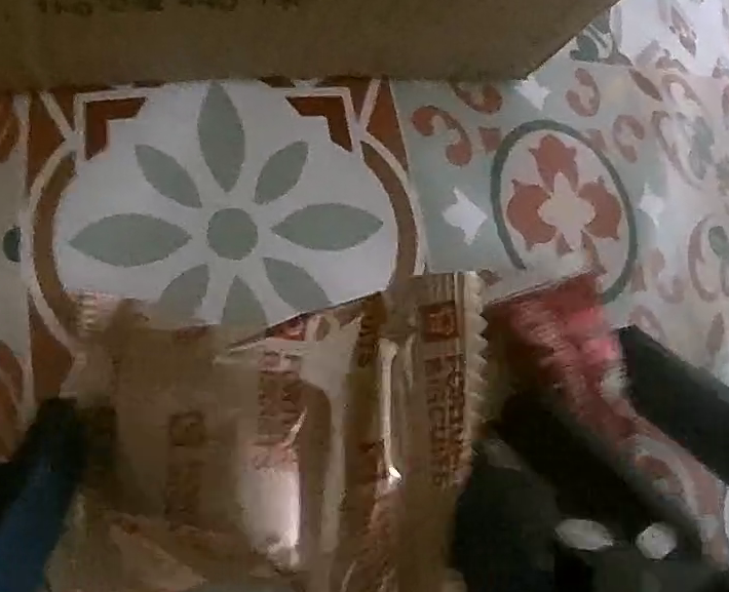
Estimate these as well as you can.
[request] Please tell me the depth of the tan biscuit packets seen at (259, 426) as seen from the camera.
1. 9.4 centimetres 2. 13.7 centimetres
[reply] 1
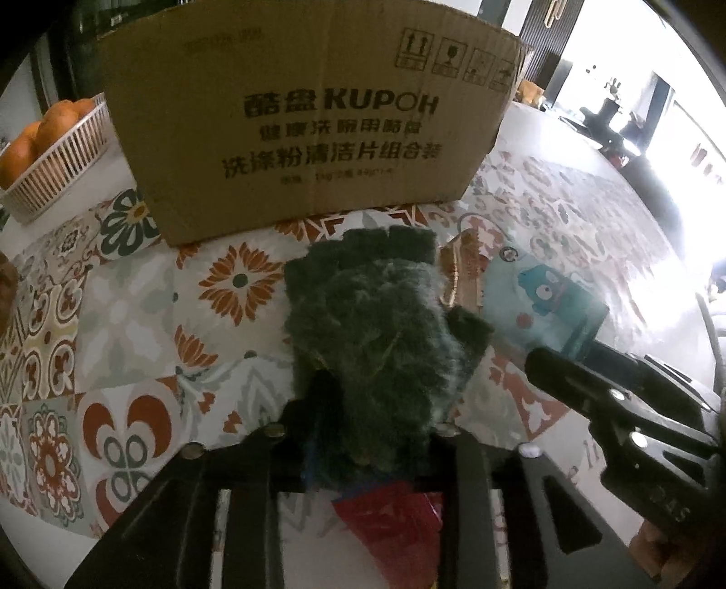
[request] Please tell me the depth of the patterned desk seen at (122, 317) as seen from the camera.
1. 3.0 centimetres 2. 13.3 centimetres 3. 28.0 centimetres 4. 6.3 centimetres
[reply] 2
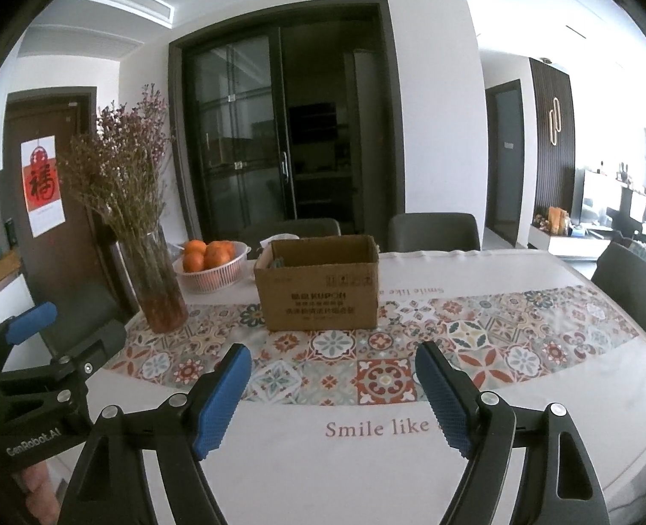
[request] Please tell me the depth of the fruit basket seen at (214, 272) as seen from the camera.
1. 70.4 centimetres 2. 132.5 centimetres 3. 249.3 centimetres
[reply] 1
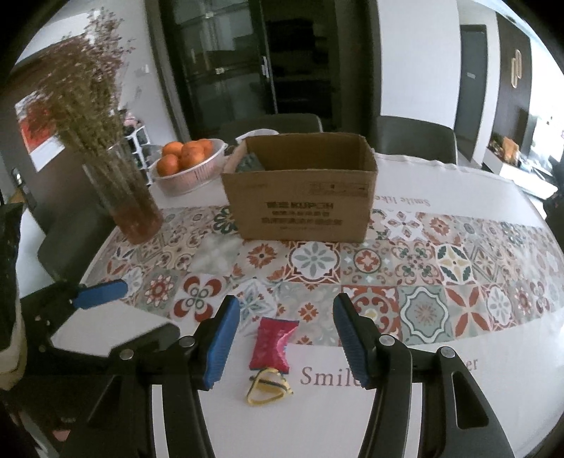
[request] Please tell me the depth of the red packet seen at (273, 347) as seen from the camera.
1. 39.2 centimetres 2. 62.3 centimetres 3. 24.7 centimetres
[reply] 3
